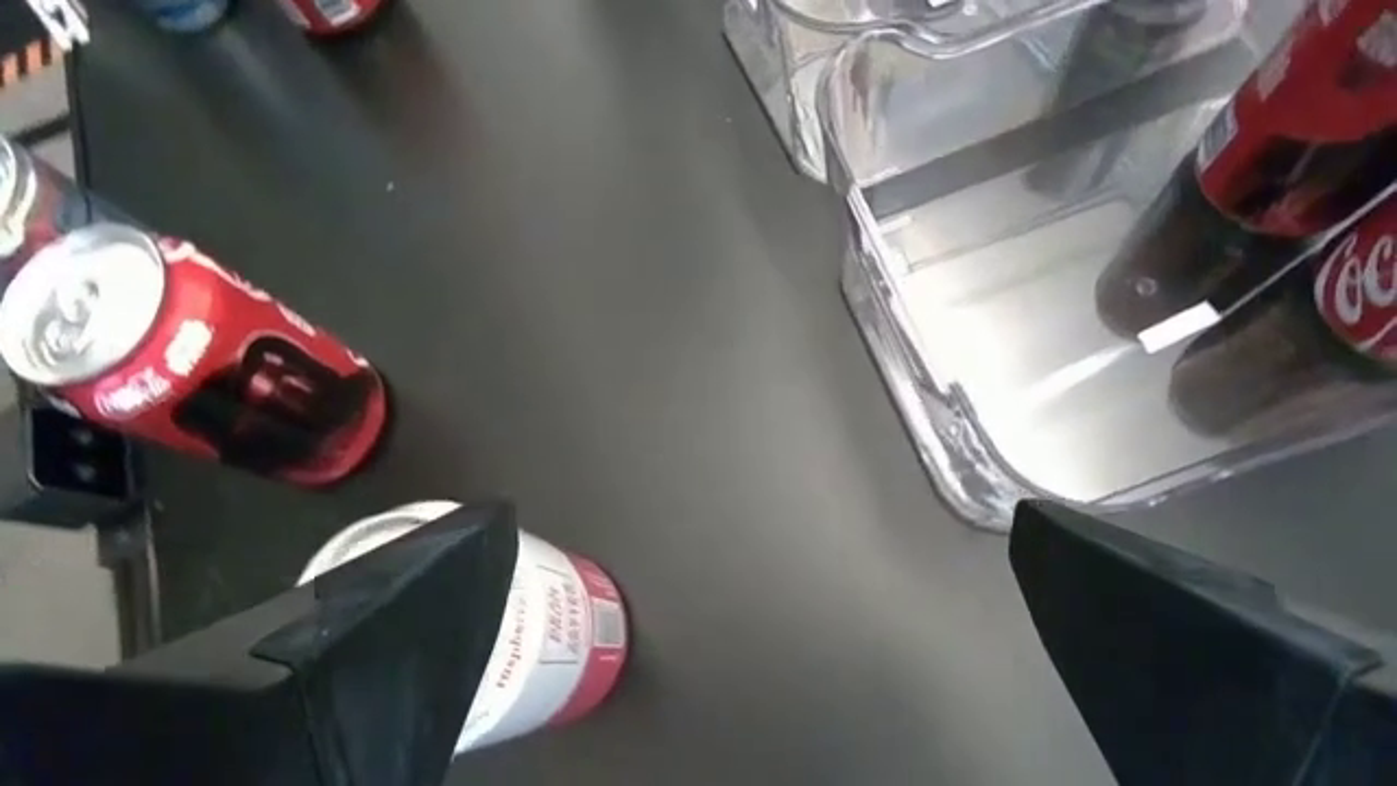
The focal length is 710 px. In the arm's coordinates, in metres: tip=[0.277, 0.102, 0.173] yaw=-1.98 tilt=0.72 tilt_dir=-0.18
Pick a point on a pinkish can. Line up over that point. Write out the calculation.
Pinkish can: pixel (524, 623)
Going straight down, the gripper lands at: (813, 596)
Offset right in the picture ≈ -0.069 m
Offset up in the picture ≈ -0.014 m
Picture right, in the arm's axes = (cos(yaw), sin(yaw)) = (cos(-1.98), sin(-1.98)) = (-0.398, -0.917)
Picture up, in the arm's axes = (-sin(yaw), cos(yaw)) = (0.917, -0.398)
Move = offset right · picture right + offset up · picture up = -0.069 · (-0.398, -0.917) + (-0.014) · (0.917, -0.398) = (0.015, 0.069) m
Goal = tip + move = (0.277, 0.102) + (0.015, 0.069) = (0.292, 0.171) m
Distance to move = √(0.015² + 0.069²) = 0.071 m
Lined up before moving (within 0.02 m)? 0.071 ≥ 0.02, so no
